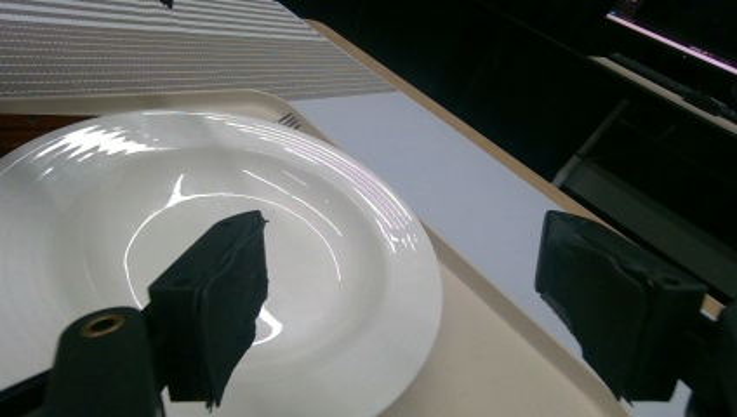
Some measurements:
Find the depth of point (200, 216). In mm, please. 225 mm
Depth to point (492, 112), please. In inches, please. 66.1 in
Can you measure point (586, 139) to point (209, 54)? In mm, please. 1610 mm
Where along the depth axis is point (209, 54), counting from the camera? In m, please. 0.395 m
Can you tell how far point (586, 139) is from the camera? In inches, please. 62.1 in
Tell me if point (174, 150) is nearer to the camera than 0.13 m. no
